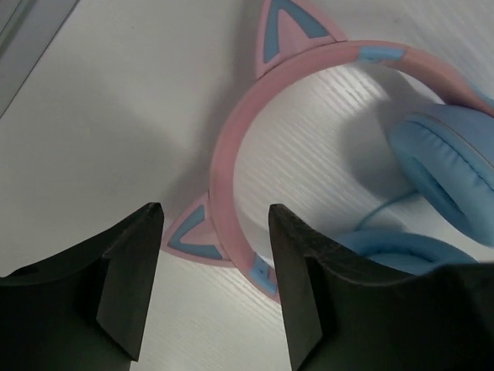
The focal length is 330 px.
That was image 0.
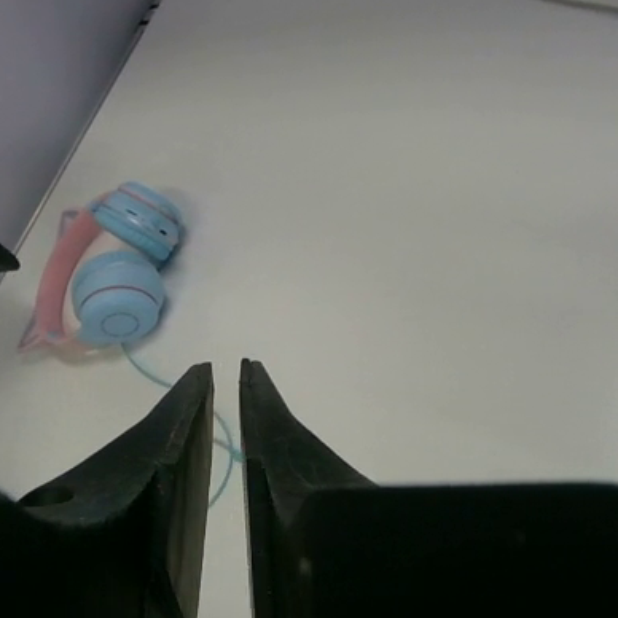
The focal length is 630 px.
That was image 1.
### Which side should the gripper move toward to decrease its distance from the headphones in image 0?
right

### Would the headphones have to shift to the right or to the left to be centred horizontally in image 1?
right

